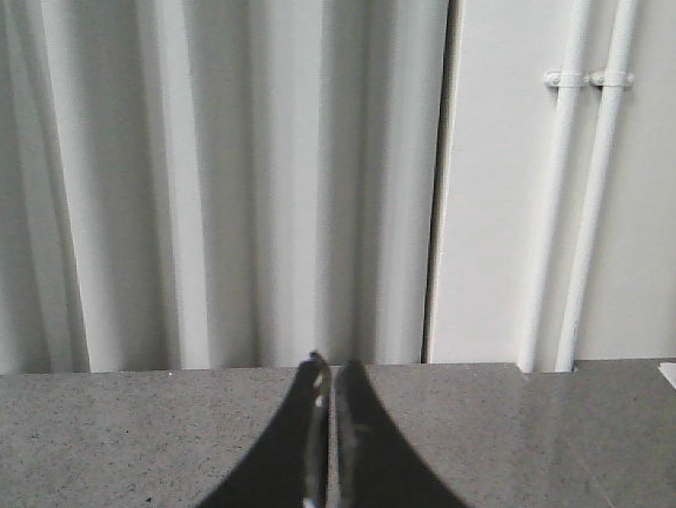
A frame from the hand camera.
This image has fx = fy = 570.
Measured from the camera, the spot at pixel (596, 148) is 0.654 metres away.
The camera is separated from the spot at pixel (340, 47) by 0.613 metres.
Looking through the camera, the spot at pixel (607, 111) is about 0.637 metres away.
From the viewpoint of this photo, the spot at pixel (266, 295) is 0.728 metres away.
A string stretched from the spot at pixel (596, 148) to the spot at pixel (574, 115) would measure 0.048 metres.
